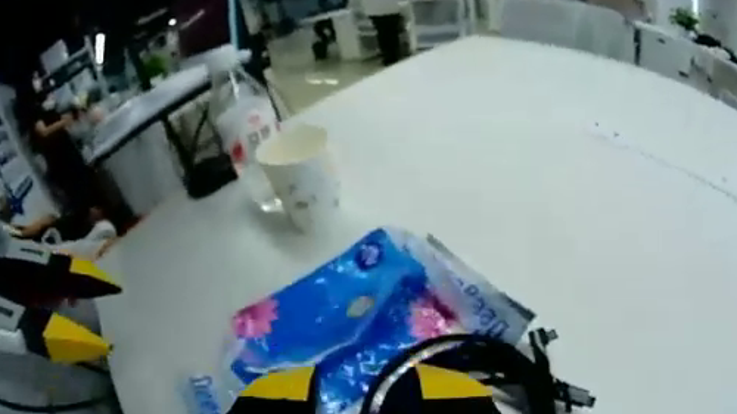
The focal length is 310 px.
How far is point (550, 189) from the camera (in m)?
0.26
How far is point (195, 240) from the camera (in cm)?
32.4
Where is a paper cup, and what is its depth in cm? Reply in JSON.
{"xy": [304, 145], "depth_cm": 26.4}
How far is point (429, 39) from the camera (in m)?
2.33
